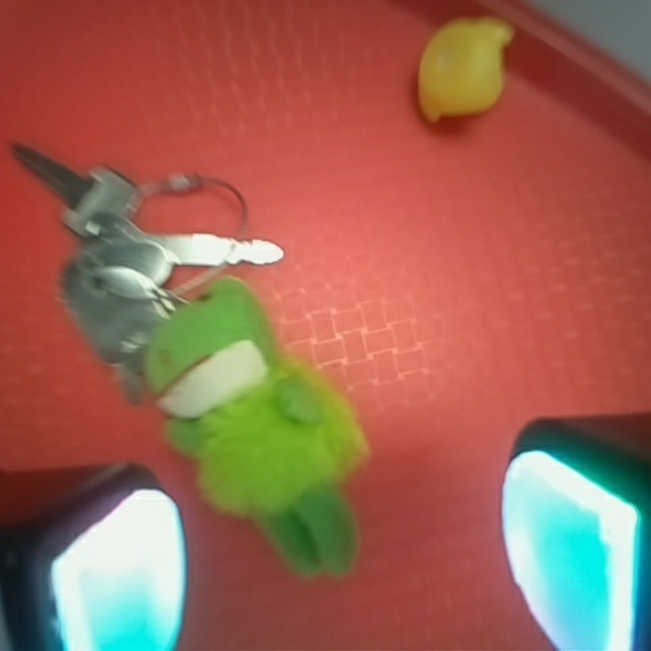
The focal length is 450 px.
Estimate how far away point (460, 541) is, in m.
0.134
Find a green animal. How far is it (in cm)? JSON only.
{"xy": [275, 440], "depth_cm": 10.3}
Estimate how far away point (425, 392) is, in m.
0.140
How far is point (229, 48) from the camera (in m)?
0.154
